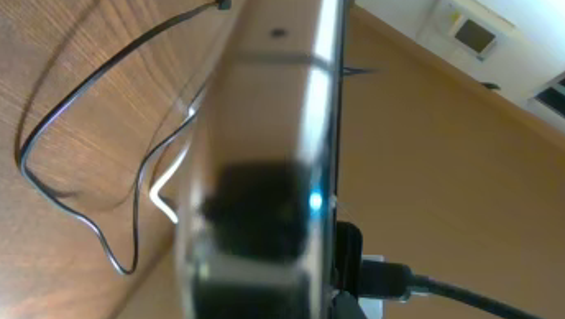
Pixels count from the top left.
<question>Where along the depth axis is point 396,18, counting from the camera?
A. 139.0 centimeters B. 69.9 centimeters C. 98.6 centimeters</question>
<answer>C. 98.6 centimeters</answer>
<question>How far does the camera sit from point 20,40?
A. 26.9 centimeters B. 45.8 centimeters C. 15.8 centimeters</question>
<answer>A. 26.9 centimeters</answer>
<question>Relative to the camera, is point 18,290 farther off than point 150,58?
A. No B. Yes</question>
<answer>B. Yes</answer>
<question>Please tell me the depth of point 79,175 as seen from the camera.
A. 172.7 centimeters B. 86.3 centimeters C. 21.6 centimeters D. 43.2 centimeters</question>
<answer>D. 43.2 centimeters</answer>
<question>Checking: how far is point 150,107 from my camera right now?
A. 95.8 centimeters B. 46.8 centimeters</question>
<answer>B. 46.8 centimeters</answer>
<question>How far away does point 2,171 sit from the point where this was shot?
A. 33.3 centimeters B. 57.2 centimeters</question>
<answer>A. 33.3 centimeters</answer>
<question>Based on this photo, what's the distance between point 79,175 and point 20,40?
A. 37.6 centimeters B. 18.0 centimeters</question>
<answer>B. 18.0 centimeters</answer>
